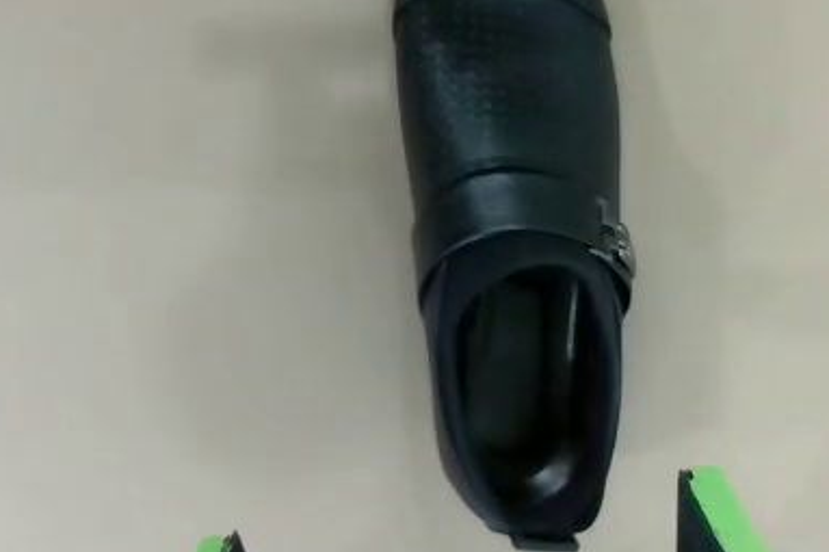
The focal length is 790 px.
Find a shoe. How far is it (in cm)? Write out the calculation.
Pixel: (503, 35)
Opposite edges: (413, 200), (618, 179)
Span in pixels = sqrt((618 - 413)^2 + (200 - 179)^2) = 206 px
Physical span ≈ 7.8 cm
Depth = focal length * physical span / span in pixels = 790 * 7.8 / 206 = 29.9 cm
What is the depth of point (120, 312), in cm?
34.4
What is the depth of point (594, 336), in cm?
27.9
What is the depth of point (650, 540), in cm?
39.4
